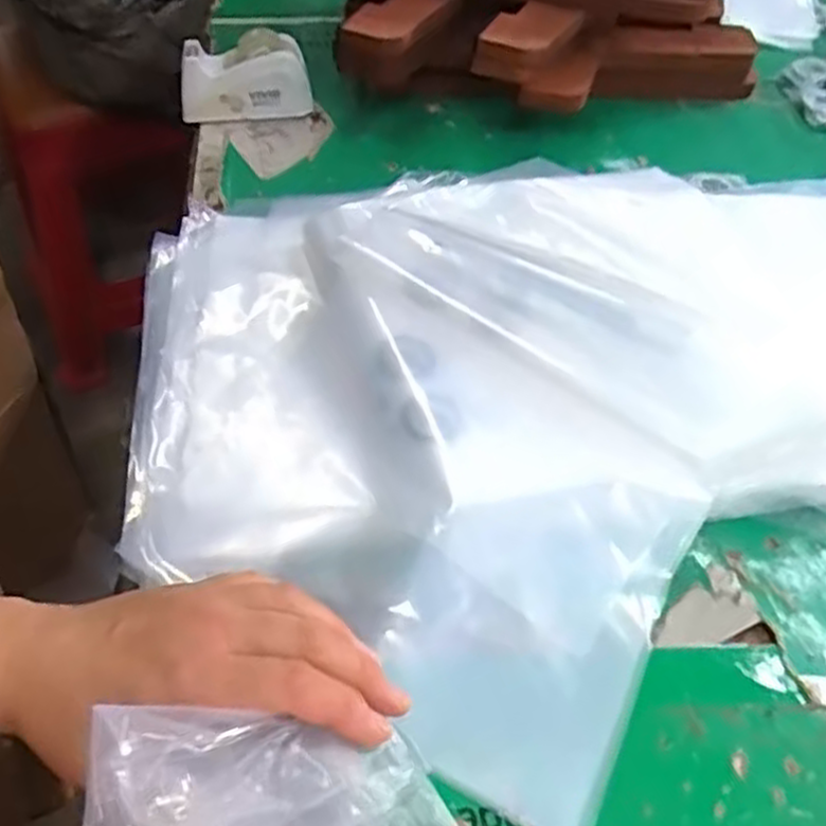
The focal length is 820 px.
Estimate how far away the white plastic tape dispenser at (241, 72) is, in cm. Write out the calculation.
Endpoints: (180, 80), (310, 80)
Actual size ~ 11.4 cm
Size in pixels = 310 - 180 = 130 px
Depth = focal length * actual size / size in pixels = 820 * 11.4 / 130 = 71.9 cm
